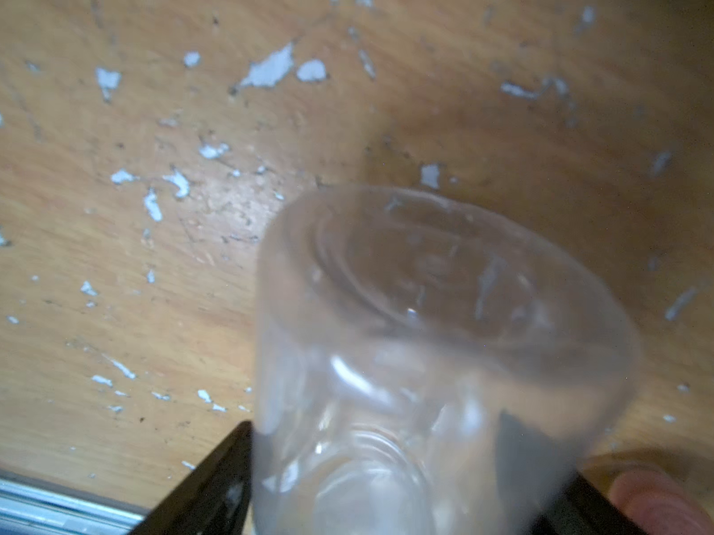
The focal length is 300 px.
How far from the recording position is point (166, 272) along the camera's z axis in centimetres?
10.3

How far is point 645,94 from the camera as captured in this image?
65 millimetres

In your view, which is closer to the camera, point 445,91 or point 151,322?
point 445,91

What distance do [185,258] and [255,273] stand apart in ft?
0.074

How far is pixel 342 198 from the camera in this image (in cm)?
8.2

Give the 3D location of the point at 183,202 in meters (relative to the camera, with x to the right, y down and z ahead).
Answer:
(-0.050, -0.018, 0.091)

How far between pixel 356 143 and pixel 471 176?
0.031 m

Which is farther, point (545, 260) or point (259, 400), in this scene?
point (259, 400)

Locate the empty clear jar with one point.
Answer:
(446, 296)

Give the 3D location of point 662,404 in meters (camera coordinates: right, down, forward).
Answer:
(0.116, 0.048, 0.107)

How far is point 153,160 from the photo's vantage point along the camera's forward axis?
8.6cm

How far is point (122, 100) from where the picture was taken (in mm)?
80

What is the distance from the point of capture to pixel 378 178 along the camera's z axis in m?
0.081

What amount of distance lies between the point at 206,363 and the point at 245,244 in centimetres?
5.4

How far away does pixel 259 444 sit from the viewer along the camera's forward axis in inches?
3.67

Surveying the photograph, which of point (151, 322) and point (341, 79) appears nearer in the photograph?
point (341, 79)

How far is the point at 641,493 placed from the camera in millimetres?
112

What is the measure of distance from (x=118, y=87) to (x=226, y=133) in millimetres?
27
